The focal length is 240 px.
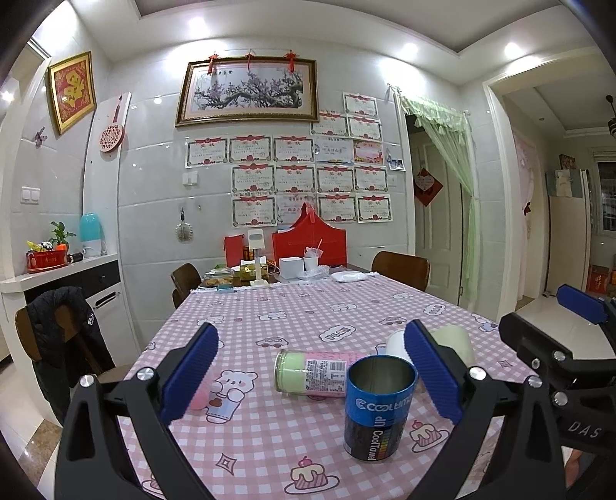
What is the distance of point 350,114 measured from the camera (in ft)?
4.916

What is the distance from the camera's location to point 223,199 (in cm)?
138.0

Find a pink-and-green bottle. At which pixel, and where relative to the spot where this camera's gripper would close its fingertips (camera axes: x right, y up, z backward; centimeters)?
(314,372), offset (0.7, -12.2, -16.5)

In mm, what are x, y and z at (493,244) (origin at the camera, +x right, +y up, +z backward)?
(1791, 119, -1799)

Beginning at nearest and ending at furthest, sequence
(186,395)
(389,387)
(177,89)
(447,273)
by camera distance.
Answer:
1. (186,395)
2. (389,387)
3. (177,89)
4. (447,273)

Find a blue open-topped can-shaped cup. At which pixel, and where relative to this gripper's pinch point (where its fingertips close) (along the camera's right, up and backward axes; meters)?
[379,412], offset (0.061, -0.099, -0.036)

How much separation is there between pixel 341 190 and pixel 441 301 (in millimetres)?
1089

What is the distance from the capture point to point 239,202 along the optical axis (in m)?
1.408

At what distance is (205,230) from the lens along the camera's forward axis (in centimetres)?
137.6

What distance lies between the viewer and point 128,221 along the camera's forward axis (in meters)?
1.228

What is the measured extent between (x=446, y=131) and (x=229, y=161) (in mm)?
1876

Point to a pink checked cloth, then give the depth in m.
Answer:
(270,442), 0.220 m

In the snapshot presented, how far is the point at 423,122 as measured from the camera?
5.292 feet

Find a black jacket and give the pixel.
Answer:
(58, 335)

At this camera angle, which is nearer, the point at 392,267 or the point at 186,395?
the point at 186,395

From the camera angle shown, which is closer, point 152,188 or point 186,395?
point 186,395

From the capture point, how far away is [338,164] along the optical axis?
1.528m

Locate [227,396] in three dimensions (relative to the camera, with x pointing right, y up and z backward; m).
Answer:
(-0.126, -0.216, -0.306)

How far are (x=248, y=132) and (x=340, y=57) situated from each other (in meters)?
1.037

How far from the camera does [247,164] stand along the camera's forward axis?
1388 millimetres

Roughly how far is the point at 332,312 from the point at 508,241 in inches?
79.37

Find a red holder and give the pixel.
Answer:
(308, 244)
